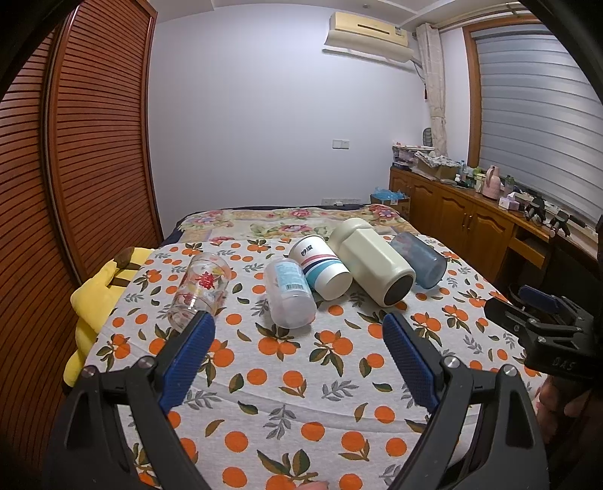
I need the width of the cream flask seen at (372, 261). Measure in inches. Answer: 2.8 in
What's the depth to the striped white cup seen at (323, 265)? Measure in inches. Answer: 12.3 in
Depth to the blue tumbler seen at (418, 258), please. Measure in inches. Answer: 13.5 in
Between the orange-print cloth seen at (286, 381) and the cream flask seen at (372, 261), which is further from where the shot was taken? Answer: the cream flask
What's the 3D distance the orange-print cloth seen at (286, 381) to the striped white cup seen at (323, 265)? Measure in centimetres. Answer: 15.9 cm
